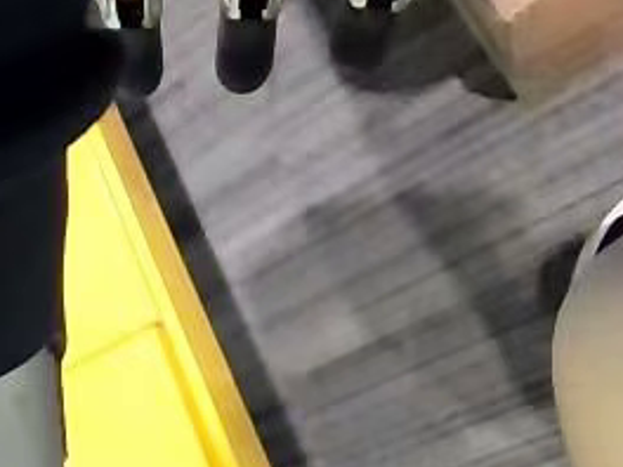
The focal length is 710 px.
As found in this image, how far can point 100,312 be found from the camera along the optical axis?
0.49 meters

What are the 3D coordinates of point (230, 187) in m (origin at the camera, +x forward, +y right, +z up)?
(0.697, -0.079, 0.046)

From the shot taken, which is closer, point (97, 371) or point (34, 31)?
point (34, 31)

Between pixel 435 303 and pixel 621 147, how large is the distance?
0.18 m

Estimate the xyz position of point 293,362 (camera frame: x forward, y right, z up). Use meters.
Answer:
(0.663, -0.017, -0.117)

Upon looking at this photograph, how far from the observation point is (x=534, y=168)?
0.62 meters

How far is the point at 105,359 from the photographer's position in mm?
483

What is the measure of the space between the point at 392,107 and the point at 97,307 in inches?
12.51

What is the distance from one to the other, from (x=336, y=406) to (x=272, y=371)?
6.5cm

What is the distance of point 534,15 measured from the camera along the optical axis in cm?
46.7

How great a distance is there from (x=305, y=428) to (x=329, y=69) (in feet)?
1.07

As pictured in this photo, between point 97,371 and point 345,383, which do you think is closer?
point 97,371

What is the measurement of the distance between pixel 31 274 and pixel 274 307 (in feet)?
2.03

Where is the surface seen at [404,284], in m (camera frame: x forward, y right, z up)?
(0.640, 0.075, -0.043)

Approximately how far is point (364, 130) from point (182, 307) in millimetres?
251

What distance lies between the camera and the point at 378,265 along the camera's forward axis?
64.8 centimetres

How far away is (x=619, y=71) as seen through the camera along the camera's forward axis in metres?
0.61

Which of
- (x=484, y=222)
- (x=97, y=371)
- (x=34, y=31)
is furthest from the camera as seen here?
(x=484, y=222)

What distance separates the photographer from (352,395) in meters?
0.65

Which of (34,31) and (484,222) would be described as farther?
(484,222)

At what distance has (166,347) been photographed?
477 mm

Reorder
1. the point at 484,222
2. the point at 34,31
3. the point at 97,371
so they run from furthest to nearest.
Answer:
the point at 484,222 > the point at 97,371 > the point at 34,31

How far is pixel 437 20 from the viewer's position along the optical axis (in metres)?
0.65
